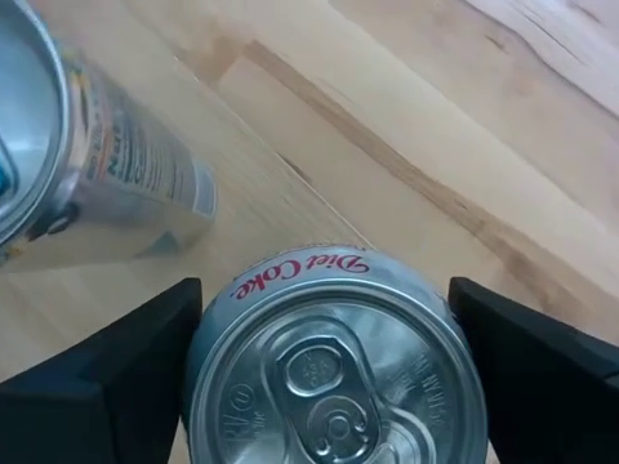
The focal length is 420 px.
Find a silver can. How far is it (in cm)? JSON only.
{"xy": [334, 378], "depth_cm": 8.0}
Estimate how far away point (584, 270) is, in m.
0.25
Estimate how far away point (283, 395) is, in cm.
8.0
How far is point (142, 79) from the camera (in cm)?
25.0
